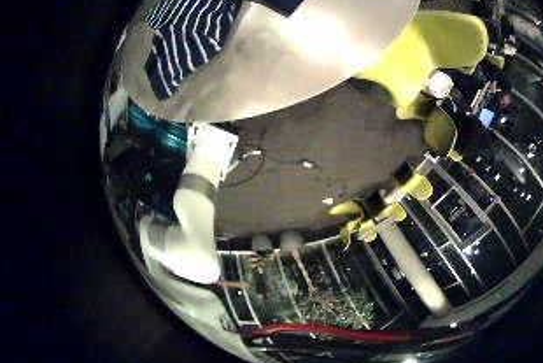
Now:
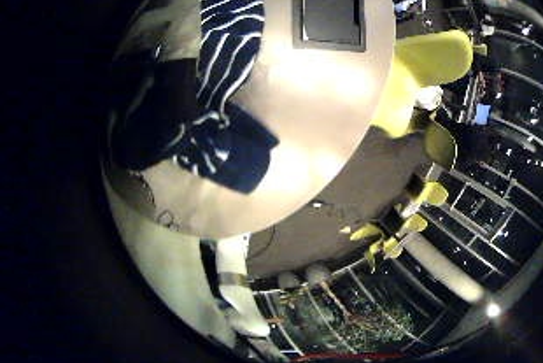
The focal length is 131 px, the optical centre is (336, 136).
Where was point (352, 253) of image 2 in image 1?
[329, 228]
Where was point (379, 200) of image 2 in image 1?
[366, 179]
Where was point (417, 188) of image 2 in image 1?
[405, 177]
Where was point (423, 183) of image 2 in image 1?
[412, 173]
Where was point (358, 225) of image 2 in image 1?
[341, 199]
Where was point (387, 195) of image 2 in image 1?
[376, 177]
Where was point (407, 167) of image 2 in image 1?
[400, 155]
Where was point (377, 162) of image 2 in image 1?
[374, 137]
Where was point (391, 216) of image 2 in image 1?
[374, 199]
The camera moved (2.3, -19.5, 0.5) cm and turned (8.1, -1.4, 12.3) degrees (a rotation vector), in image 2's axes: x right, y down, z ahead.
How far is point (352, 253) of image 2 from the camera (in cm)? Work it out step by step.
Match in image 1: (329, 228)
Lens distortion: too large to triangulate
Depth ≈ 266.8 cm
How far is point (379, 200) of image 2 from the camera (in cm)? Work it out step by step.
Match in image 1: (366, 179)
Lens distortion: too large to triangulate
Depth ≈ 205.7 cm
